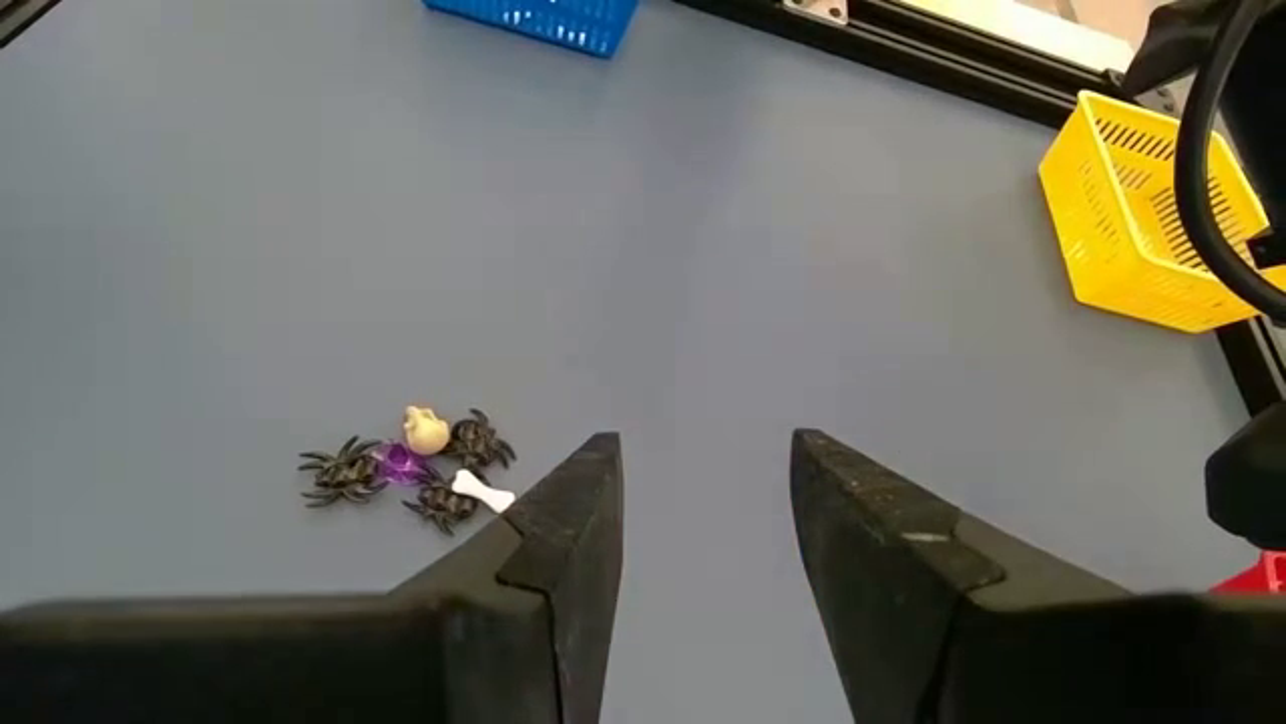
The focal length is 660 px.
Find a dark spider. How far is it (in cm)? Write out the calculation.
Pixel: (475, 445)
Endpoints: (454, 424), (489, 464)
Size in pixels = sqrt((489 - 454)**2 + (464 - 424)**2) = 53 px
Real size ~ 2.3 cm
Distance from the camera = focal length * real size / size in pixels = 660 * 2.3 / 53 = 28.6 cm
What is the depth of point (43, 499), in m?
0.223
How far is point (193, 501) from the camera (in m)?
0.233
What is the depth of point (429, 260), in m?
0.311
